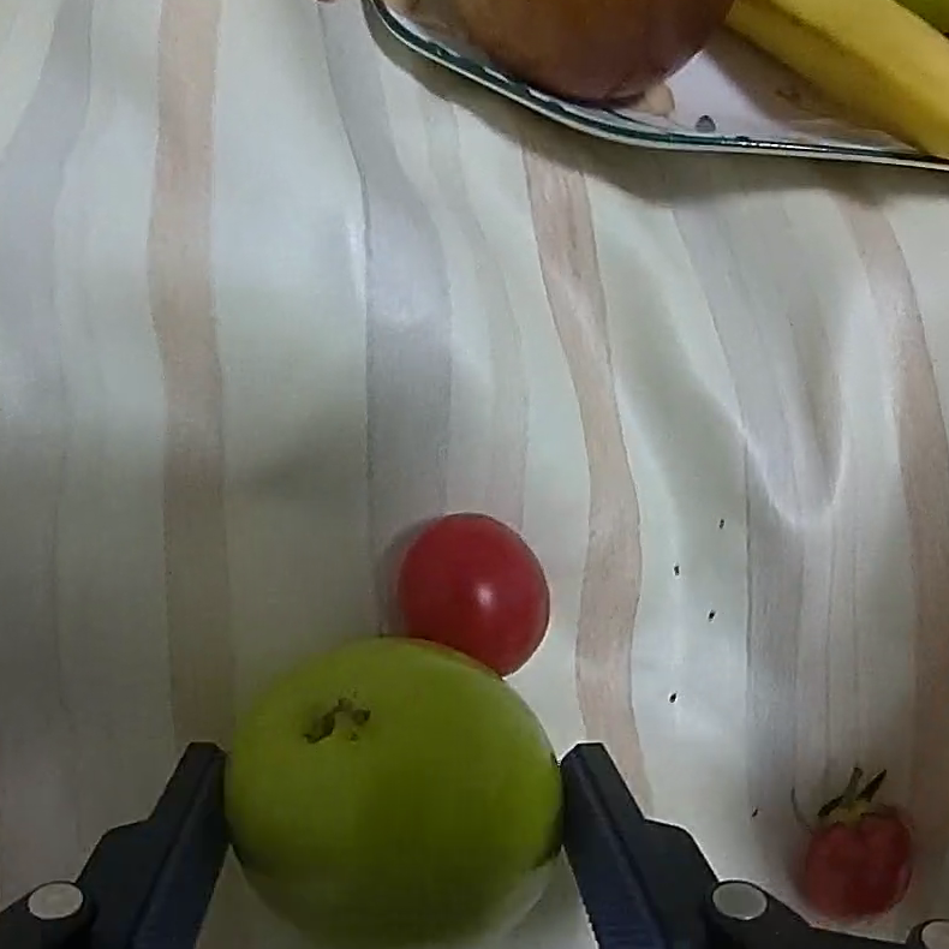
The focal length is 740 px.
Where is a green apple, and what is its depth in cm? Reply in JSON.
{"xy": [394, 792], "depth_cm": 9.2}
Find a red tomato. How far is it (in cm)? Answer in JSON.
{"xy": [475, 591], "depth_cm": 11.0}
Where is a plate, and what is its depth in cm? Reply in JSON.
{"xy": [632, 120], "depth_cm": 11.2}
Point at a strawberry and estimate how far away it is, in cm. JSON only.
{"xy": [857, 855], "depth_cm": 11.0}
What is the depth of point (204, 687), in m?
0.108
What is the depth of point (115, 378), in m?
0.107
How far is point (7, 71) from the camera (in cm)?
10.8
